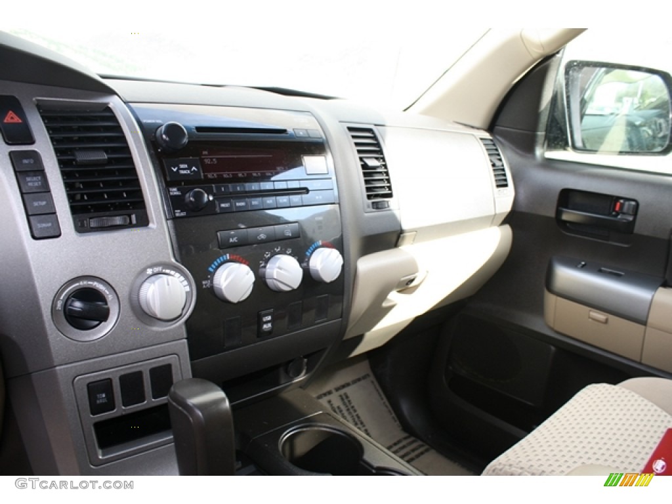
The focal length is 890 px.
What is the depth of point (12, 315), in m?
0.97
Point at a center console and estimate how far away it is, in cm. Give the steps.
Location: (252, 239)
Edges: (226, 108), (280, 386)
Size in pixels = √((280 - 226)² + (386 - 108)²) = 283 px
True size ≈ 36.8 cm
Distance from the camera = focal length · true size / size in pixels = 890 · 36.8 / 283 = 115.7 cm
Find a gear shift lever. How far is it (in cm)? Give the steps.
Location: (201, 428)
Edges: (190, 378), (213, 475)
Size in pixels = √((213 - 190)² + (475 - 378)²) = 100 px
True size ≈ 10.5 cm
Distance from the camera = focal length · true size / size in pixels = 890 · 10.5 / 100 = 93.5 cm
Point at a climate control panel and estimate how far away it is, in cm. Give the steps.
Location: (261, 274)
Edges: (197, 300), (342, 245)
Size in pixels = √((342 - 197)² + (300 - 245)²) = 155 px
True size ≈ 20.1 cm
Distance from the camera = focal length · true size / size in pixels = 890 · 20.1 / 155 = 115.4 cm
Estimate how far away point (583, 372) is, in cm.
158.4
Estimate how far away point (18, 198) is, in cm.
95.1
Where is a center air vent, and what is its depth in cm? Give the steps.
Location: (96, 168)
Edges: (67, 109), (121, 227)
Size in pixels = √((121 - 67)² + (227 - 109)²) = 130 px
True size ≈ 14.6 cm
Distance from the camera = focal length · true size / size in pixels = 890 · 14.6 / 130 = 100.0 cm
